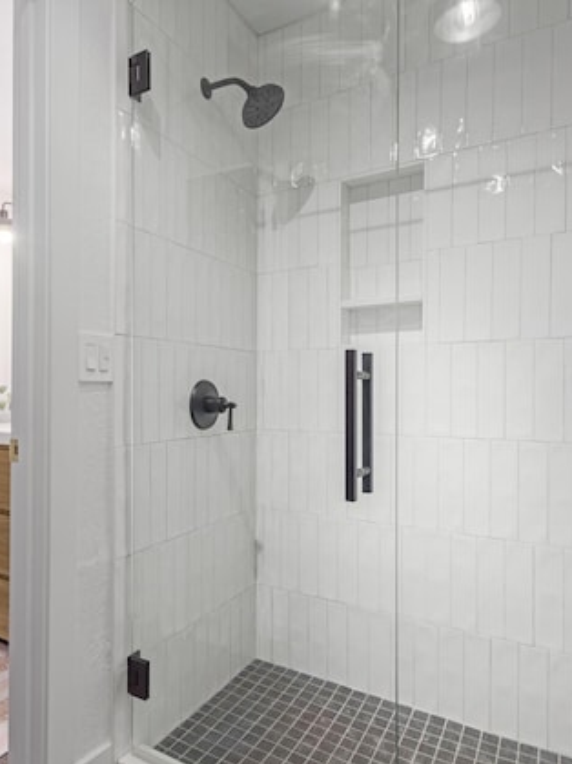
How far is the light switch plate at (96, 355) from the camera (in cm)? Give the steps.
Edges: (95, 332), (95, 383)
Actual size ~ 13.0 cm
Size in pixels = 383 - 332 = 51 px
Focal length ~ 540 px
Distance from the camera = focal length * actual size / size in pixels = 540 * 13.0 / 51 = 137.6 cm
